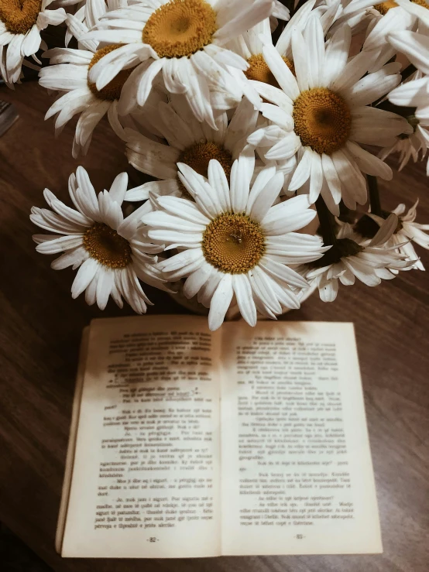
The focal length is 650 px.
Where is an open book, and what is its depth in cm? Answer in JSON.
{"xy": [217, 441], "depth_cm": 45.1}
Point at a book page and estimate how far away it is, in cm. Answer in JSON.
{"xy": [148, 441], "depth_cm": 45.2}
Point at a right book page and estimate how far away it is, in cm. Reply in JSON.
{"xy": [295, 443], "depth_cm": 45.7}
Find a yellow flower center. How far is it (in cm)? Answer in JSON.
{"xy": [321, 120], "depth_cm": 32.6}
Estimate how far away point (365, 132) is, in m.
0.325
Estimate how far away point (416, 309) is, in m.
0.494
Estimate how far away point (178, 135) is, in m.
0.334
